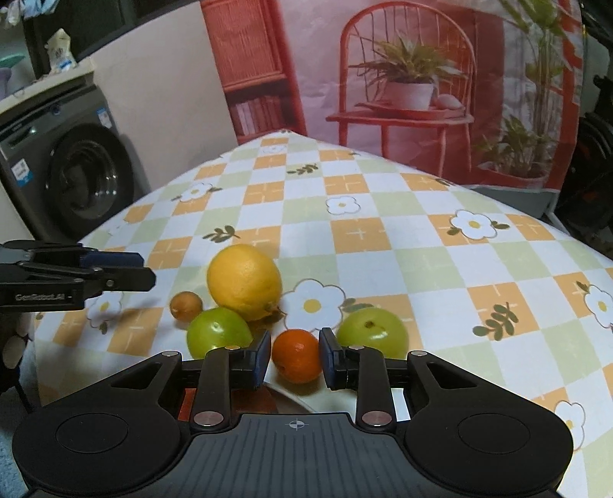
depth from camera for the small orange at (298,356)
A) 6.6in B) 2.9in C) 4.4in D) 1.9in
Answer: A
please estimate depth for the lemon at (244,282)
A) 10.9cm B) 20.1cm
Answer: B
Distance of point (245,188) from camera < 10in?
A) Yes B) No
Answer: B
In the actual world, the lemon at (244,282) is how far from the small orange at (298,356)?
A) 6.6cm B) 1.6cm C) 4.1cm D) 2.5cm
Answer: A
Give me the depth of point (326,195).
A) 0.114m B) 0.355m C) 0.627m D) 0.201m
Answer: B
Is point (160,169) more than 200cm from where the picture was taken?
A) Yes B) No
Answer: B
